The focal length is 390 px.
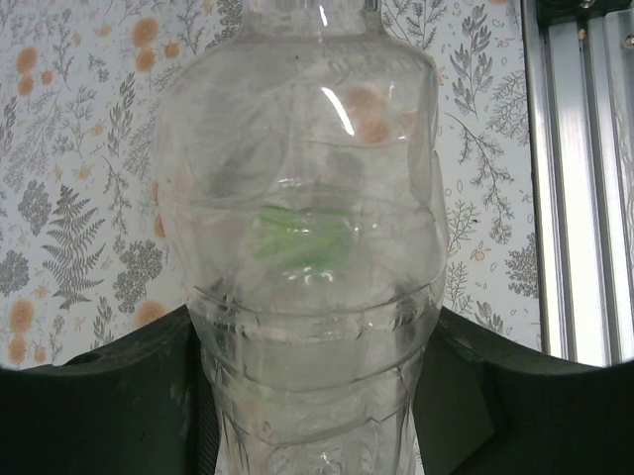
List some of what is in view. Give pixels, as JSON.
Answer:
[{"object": "unlabelled bottle", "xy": [307, 247]}]

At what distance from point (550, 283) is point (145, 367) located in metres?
0.333

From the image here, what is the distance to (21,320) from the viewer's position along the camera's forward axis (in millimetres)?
478

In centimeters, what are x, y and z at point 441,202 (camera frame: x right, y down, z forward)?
(11.6, -3.3, 35.0)

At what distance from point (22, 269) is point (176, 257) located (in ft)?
0.762

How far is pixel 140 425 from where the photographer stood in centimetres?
7.0

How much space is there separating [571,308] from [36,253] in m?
0.587

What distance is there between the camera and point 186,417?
0.090 m

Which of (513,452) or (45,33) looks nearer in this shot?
(513,452)

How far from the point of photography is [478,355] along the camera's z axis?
0.077 m

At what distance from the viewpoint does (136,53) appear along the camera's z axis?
0.487 meters

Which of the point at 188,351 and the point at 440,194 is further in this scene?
the point at 440,194

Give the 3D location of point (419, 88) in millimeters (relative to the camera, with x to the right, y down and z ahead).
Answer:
(100, -141, 364)

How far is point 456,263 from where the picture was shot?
1.112 ft

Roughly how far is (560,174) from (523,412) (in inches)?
12.93

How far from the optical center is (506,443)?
0.213 ft

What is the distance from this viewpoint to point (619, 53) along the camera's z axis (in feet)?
1.067

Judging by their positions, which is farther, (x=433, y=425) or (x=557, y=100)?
(x=557, y=100)
